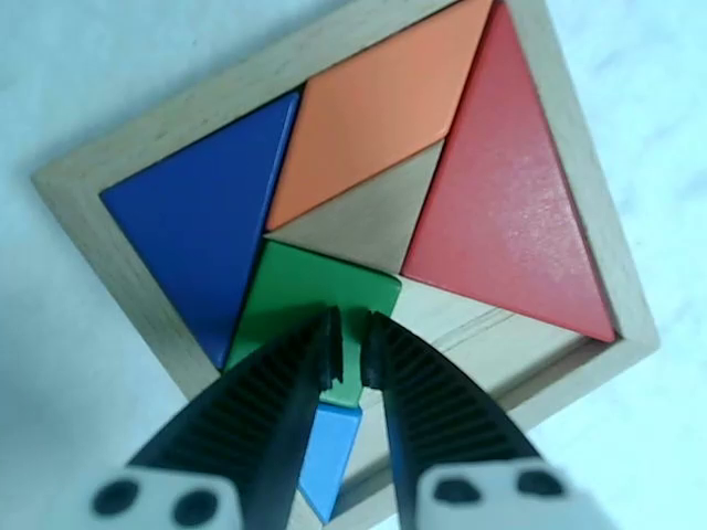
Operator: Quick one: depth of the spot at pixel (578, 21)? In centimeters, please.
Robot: 13 centimeters
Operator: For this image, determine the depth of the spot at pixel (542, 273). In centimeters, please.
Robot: 13 centimeters
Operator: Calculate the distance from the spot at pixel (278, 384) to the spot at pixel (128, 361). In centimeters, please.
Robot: 5 centimeters
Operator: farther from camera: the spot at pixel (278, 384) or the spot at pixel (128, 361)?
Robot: the spot at pixel (128, 361)
